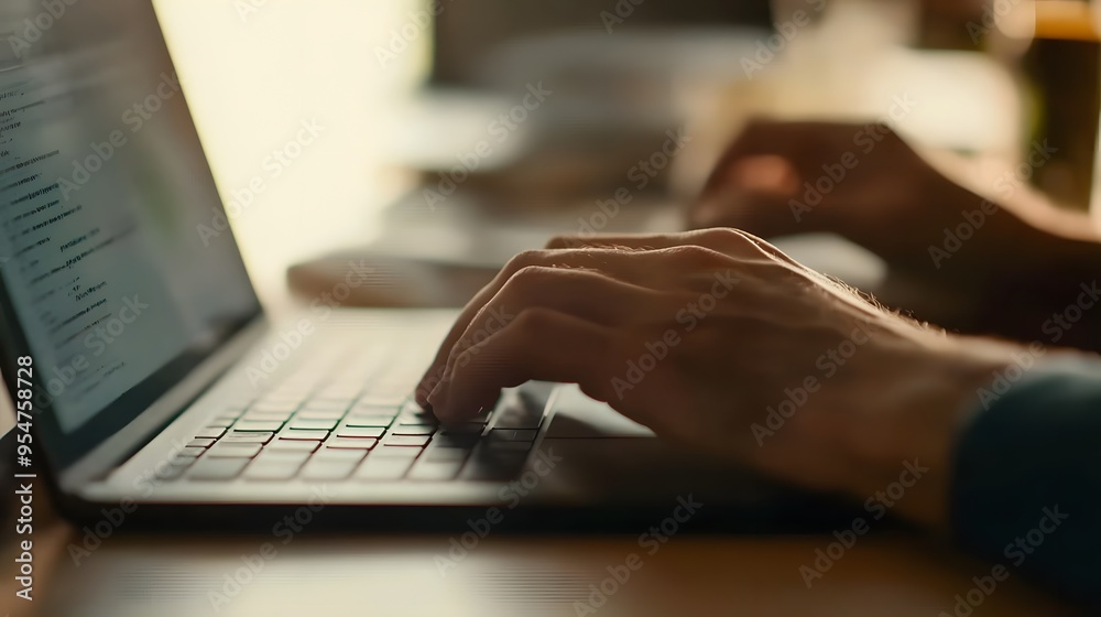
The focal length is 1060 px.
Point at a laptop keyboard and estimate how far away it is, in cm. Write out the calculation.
Location: (356, 437)
Edge pixels: (171, 461), (537, 431)
Size in pixels = √((537 − 171)² + (461 − 431)²) = 367 px
Real size ≈ 12.5 cm
Distance from the camera = focal length × real size / size in pixels = 1060 × 12.5 / 367 = 36.1 cm
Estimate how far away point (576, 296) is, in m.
0.373
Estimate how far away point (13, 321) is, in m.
0.319
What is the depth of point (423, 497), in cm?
31.9
